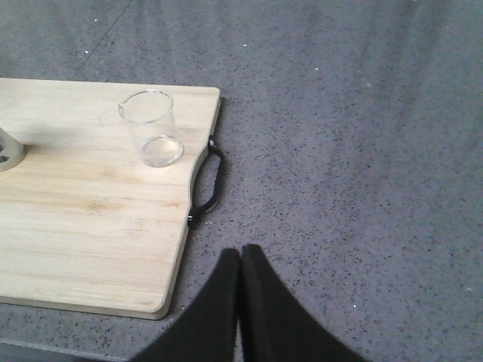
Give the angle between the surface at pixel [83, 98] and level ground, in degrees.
1 deg
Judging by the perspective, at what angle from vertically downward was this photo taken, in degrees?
41 deg
